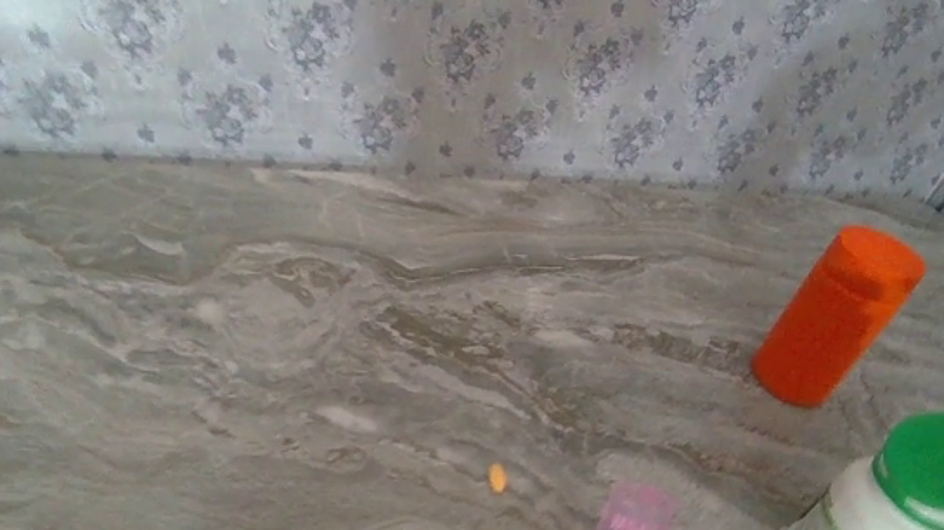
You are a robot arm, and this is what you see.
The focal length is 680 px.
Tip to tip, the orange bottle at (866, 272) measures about 12 cm.
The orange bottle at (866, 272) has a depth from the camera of 38 cm.
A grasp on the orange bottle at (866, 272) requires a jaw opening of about 5 cm.
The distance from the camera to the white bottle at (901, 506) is 26 cm.
